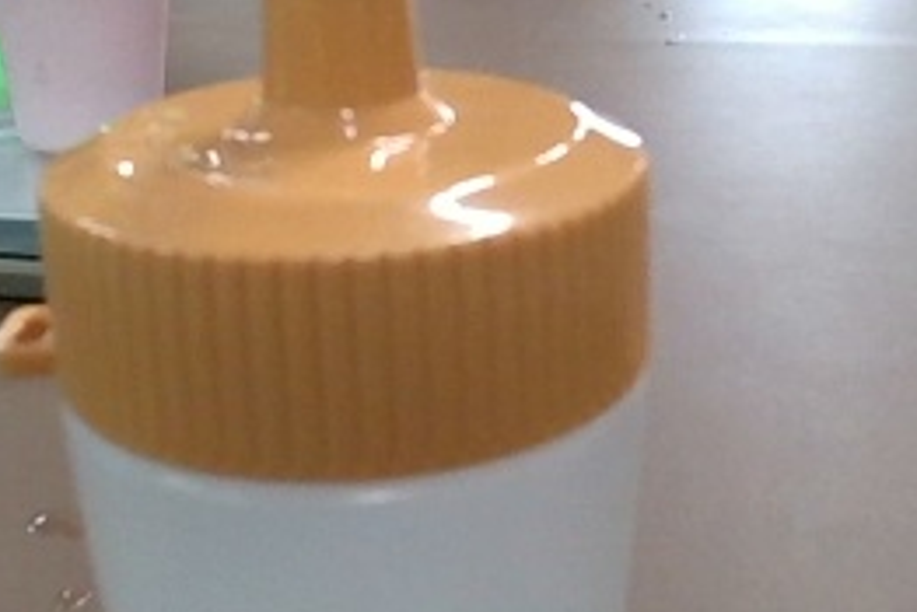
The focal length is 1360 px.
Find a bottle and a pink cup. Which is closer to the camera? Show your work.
Bottle: at (341, 330), depth ≈ 9.7 cm
Pink cup: at (75, 5), depth ≈ 51.4 cm
Compare the depths: 9.7 < 51.4
Closer: bottle
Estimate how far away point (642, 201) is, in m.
0.11
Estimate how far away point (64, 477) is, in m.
0.38
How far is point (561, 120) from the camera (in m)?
0.12
